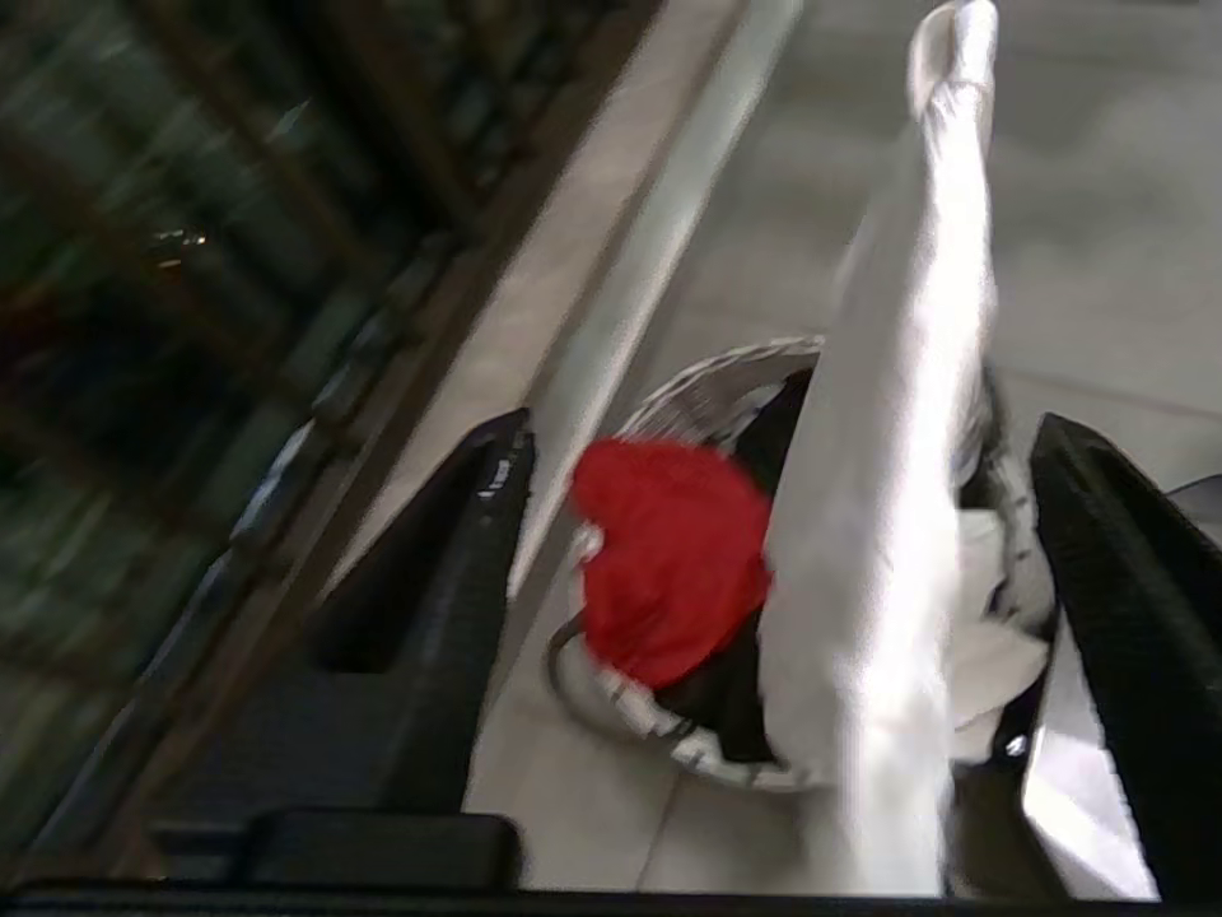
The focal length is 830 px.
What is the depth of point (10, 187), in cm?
48.0
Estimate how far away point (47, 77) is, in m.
0.483
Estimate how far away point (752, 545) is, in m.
0.657
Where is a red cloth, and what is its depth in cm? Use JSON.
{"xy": [679, 577], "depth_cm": 64.7}
